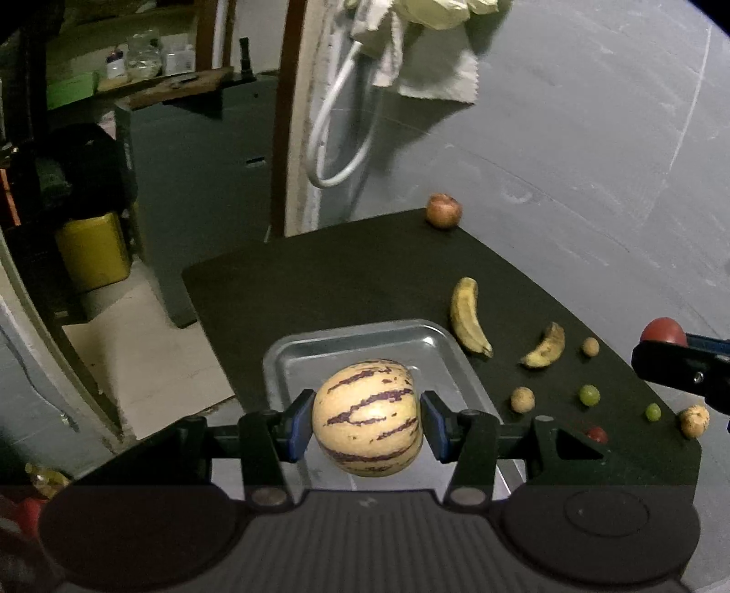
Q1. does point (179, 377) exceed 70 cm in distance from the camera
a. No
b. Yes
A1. b

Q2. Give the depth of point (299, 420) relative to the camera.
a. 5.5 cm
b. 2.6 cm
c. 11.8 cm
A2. c

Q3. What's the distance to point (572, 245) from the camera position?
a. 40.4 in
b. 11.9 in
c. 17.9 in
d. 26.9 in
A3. c

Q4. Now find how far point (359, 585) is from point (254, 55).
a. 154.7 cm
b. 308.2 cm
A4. a

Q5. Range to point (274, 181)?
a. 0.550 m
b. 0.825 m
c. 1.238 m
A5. b

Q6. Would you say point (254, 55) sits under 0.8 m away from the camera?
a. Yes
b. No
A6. b

